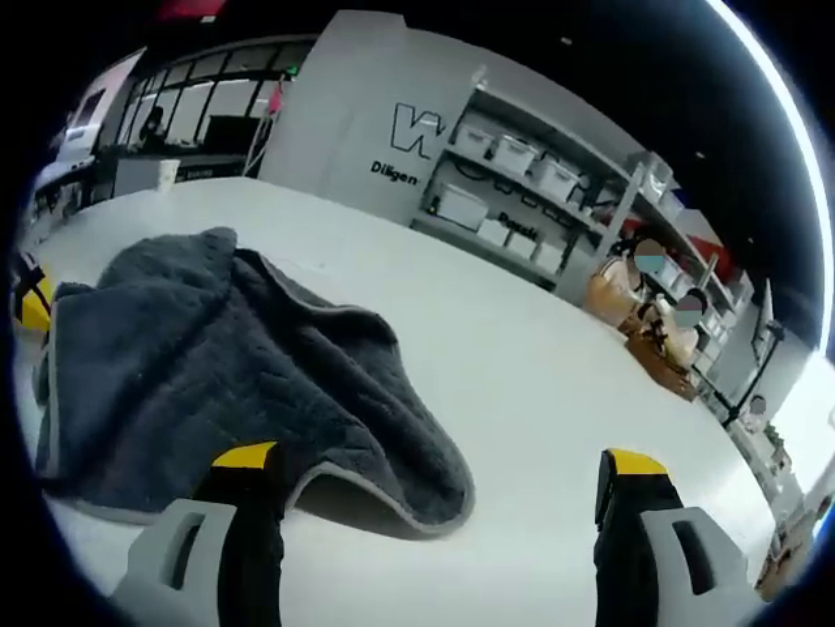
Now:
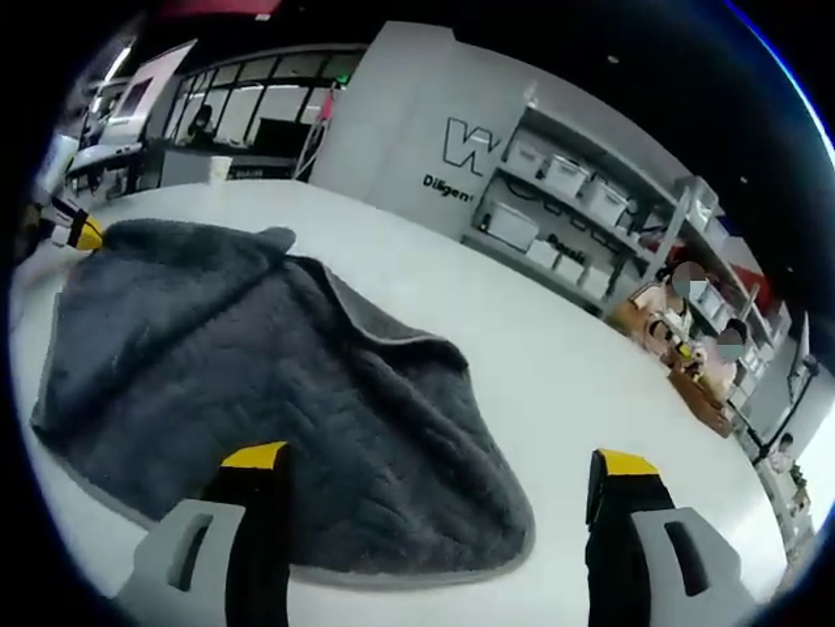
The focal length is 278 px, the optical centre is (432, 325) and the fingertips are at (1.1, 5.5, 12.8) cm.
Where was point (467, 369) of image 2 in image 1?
[396, 346]
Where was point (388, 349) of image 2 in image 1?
[323, 320]
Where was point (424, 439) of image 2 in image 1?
[360, 404]
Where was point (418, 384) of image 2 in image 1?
[352, 356]
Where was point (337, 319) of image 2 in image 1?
[277, 299]
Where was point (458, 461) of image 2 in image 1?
[392, 424]
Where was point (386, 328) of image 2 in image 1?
[320, 306]
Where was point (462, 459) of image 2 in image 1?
[395, 420]
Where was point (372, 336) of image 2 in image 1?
[306, 305]
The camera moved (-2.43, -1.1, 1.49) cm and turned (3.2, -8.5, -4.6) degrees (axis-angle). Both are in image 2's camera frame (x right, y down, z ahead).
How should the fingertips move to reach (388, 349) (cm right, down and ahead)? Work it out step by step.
In image 1: (323, 320)
Lens distortion: too large to triangulate
Depth ≈ 21.8 cm
Right of the camera = (x - centre x) * depth / focal length = (388 - 432) * 21.8 / 278 = -3.5 cm
Down from the camera = (y - centre y) * depth / focal length = (349 - 325) * 21.8 / 278 = 1.9 cm
From the fingertips = (right, down, depth) - fingertips = (-3.5, 1.9, 21.8) - (1.1, 5.5, 12.8) = (-4.6, -3.6, 9.0) cm
Between the fingers? no
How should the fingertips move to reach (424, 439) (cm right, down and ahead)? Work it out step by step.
In image 1: (360, 404)
Lens distortion: too large to triangulate
Depth ≈ 17.4 cm
Right of the camera ≈ -0.5 cm
Down from the camera ≈ 7.6 cm
From the fingertips = (right, down, depth) - fingertips = (-0.5, 7.6, 17.4) - (1.1, 5.5, 12.8) = (-1.6, 2.1, 4.6) cm
Between the fingers? no
